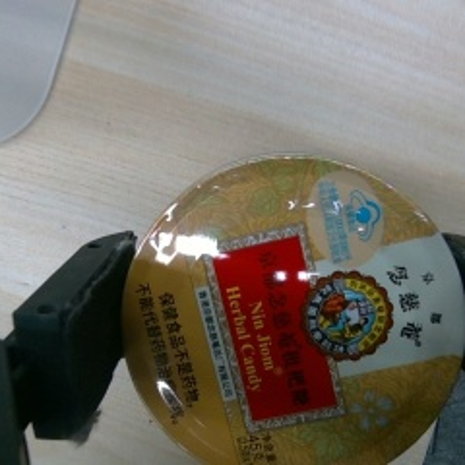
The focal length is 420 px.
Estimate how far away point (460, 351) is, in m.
0.077
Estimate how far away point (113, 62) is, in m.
0.140
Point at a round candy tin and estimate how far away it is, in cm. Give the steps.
Pixel: (297, 314)
Opposite edges: (124, 310), (464, 310)
Apparent size = 464 - 124 = 340 px
Physical size ≈ 6.1 cm
Distance from the camera = focal length × physical size / apparent size = 420 × 6.1 / 340 = 7.5 cm
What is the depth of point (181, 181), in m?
0.141
